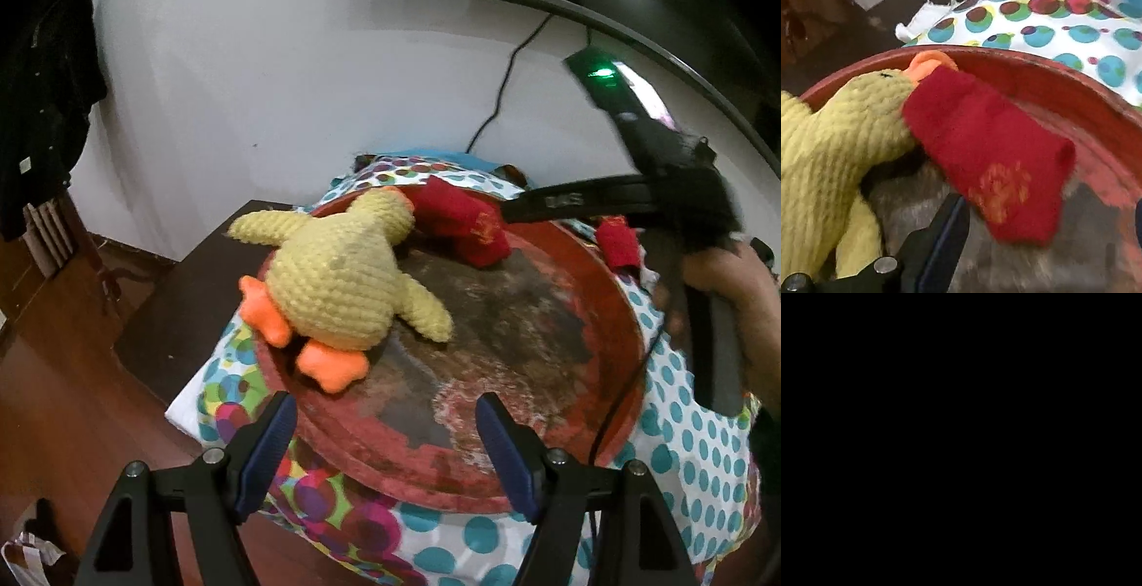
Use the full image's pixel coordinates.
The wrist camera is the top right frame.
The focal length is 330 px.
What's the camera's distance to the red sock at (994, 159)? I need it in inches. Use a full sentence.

From where the picture was taken, the red sock at (994, 159) is about 6.3 in away.

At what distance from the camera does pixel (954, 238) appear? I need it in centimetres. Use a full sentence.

Looking through the camera, pixel (954, 238) is about 10.1 cm away.

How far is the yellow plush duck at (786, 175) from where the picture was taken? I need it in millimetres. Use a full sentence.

The yellow plush duck at (786, 175) sits 164 mm from the camera.

